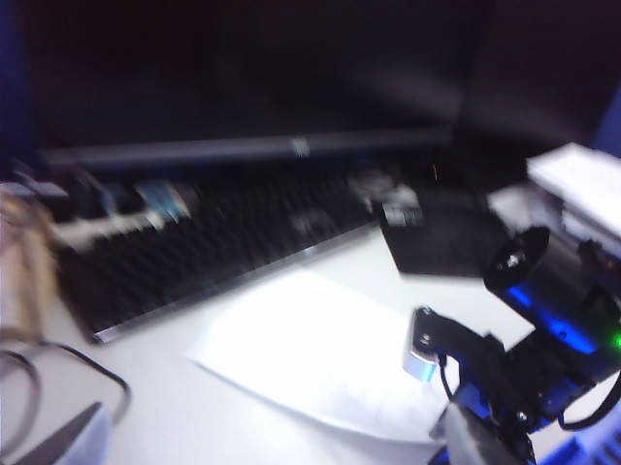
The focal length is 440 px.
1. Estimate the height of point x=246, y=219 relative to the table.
About 1.7 inches
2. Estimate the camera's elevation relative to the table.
About 15.5 inches
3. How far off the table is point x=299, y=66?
About 9.4 inches
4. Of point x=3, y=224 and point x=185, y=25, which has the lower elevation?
Point x=3, y=224
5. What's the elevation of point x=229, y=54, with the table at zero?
About 9.8 inches
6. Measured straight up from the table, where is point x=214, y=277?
About 1.1 inches
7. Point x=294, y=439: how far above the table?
About 0.0 inches
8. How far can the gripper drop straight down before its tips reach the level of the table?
About 12.1 inches
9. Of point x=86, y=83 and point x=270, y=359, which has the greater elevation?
Point x=86, y=83
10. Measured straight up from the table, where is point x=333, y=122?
About 6.4 inches
